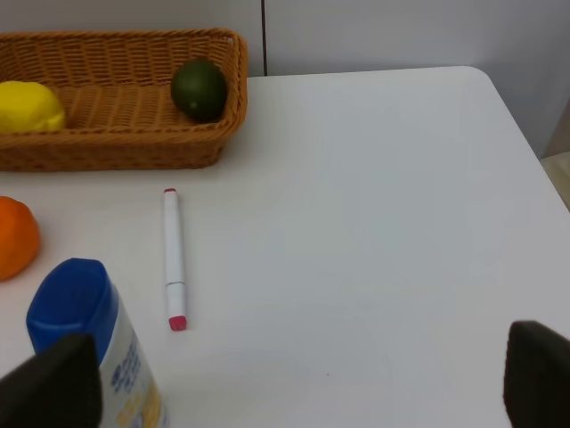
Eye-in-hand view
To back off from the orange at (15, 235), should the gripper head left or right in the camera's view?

Right

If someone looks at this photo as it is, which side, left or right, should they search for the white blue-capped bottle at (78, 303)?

Left

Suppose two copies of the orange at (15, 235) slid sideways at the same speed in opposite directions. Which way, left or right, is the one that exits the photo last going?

Right

